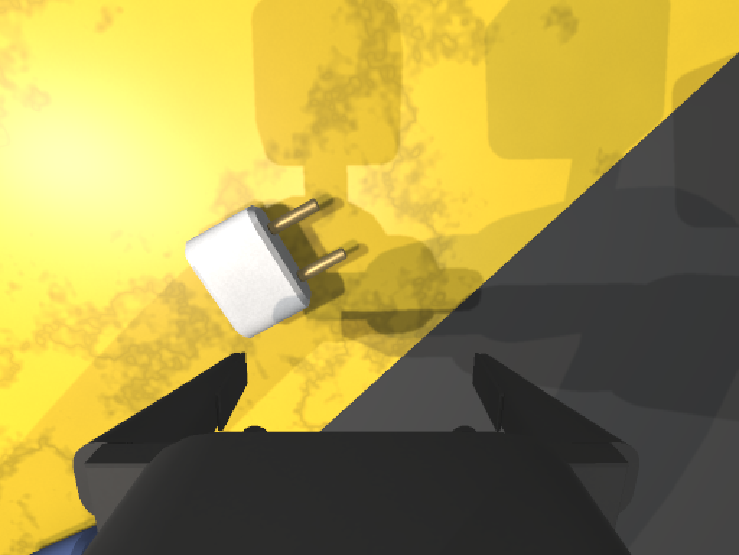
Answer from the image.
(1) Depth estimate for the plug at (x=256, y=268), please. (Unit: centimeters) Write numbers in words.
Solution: thirteen centimetres
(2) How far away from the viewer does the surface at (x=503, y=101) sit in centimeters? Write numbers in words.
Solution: fourteen centimetres
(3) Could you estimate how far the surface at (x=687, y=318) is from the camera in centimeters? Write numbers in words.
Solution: eighteen centimetres
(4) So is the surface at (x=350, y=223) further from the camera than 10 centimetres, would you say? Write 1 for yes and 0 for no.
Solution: 1
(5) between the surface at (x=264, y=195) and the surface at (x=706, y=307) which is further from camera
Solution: the surface at (x=706, y=307)
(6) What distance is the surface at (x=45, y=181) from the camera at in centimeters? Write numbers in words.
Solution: fourteen centimetres
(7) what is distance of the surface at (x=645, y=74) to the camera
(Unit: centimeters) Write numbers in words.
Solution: fifteen centimetres
